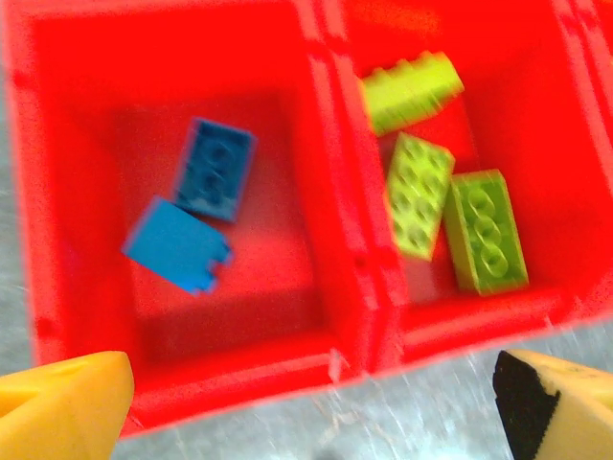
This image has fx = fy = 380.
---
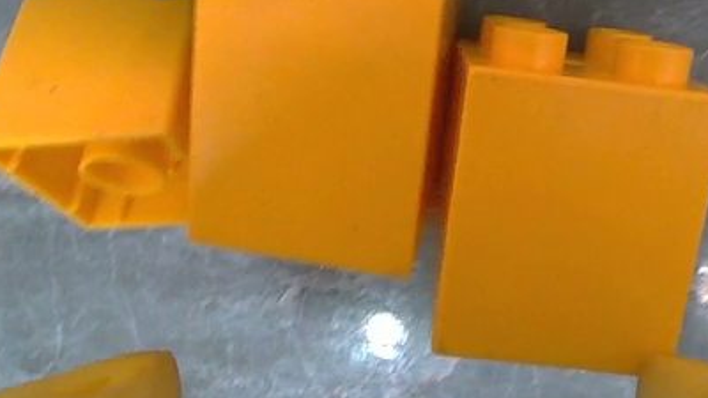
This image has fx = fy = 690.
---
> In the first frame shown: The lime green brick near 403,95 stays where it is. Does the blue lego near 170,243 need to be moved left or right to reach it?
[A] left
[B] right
B
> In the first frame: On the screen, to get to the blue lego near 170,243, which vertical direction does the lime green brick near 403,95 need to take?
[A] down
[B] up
A
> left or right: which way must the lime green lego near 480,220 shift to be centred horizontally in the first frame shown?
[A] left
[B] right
A
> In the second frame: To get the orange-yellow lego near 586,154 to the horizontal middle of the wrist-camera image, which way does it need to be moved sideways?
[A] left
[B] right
A
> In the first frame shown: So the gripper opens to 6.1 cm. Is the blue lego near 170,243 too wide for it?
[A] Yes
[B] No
B
